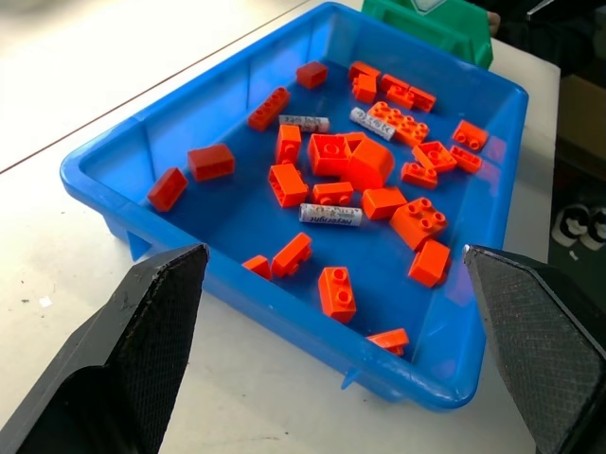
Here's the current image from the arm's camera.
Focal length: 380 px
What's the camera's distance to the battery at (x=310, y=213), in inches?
10.2 inches
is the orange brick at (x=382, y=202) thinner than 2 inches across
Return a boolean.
True
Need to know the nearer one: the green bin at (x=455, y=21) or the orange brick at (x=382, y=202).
The orange brick
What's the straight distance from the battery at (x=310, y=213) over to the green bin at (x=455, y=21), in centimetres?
36.6 centimetres
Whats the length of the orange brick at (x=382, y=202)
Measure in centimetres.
3.3 centimetres
